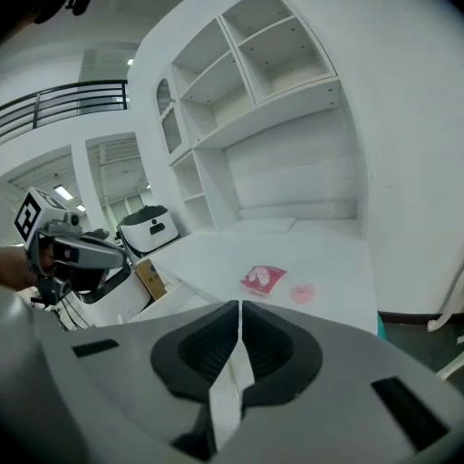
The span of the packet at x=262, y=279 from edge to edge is 7 cm.
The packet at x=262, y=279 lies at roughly 30 cm from the camera.
